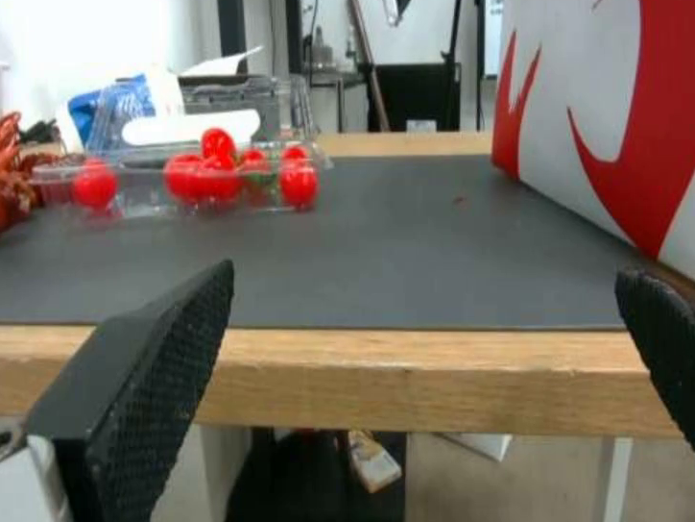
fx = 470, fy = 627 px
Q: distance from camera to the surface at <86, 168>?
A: 32.2 centimeters
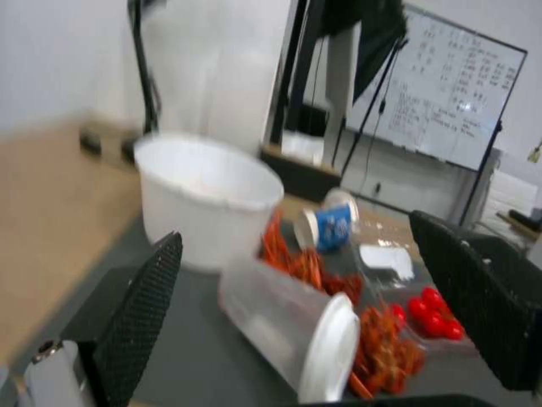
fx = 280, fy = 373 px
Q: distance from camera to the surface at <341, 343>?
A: 24.4 centimeters
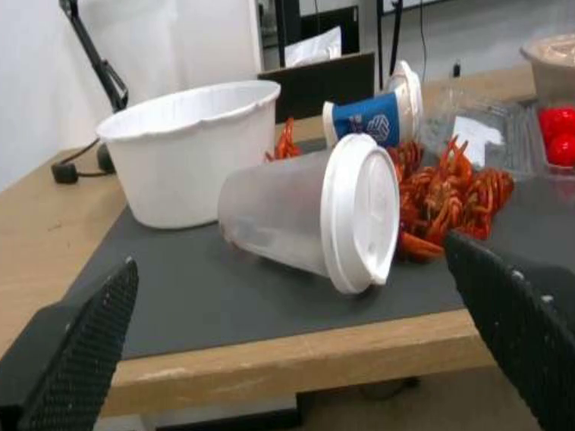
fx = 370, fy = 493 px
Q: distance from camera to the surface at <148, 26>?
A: 75.7 centimeters
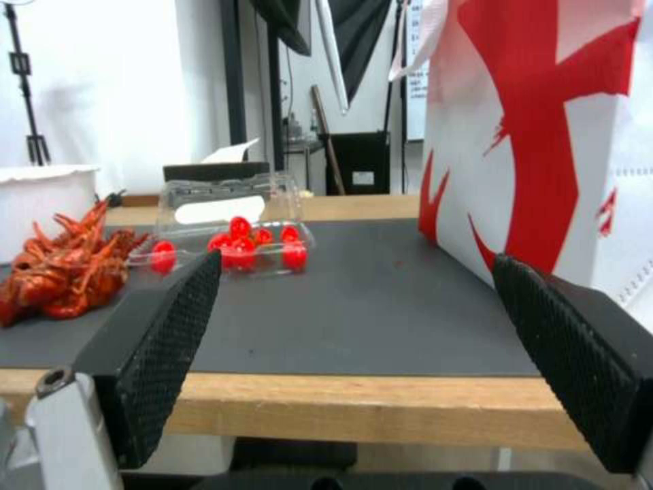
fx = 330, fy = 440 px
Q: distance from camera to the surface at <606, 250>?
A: 21.1 centimeters
